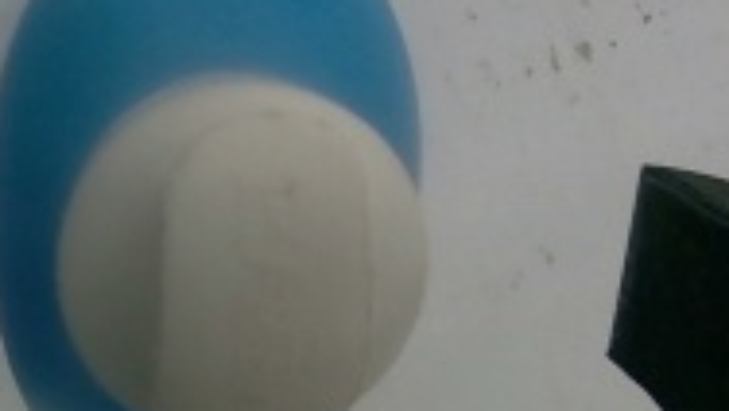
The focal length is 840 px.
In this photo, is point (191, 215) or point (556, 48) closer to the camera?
point (191, 215)

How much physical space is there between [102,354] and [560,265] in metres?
0.250

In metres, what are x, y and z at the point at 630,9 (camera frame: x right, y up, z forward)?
(0.082, 0.063, 0.288)

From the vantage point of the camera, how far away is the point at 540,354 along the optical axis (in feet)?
1.021

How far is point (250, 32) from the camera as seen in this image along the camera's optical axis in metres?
0.082

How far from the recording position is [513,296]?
30.2 centimetres

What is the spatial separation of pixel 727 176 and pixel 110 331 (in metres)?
0.283

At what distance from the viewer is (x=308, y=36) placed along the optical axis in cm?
8.7

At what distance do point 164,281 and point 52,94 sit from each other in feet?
0.098

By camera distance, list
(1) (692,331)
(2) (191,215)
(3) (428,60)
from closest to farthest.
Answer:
(2) (191,215) → (1) (692,331) → (3) (428,60)

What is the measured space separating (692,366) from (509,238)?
20.2 centimetres

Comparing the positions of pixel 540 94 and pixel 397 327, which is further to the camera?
pixel 540 94

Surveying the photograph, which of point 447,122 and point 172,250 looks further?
point 447,122

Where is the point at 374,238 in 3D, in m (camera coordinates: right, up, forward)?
(0.000, -0.003, 0.069)

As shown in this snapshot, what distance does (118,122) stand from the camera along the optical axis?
7.2cm

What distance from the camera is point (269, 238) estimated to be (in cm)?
6.5

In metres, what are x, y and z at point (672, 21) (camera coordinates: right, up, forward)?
(0.096, 0.060, 0.293)

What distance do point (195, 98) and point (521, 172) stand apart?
0.763ft

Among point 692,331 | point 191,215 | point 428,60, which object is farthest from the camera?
point 428,60

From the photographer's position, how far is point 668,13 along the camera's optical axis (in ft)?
0.957

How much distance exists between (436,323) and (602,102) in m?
0.090

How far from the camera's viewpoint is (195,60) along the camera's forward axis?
0.254 feet

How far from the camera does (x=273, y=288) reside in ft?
0.218
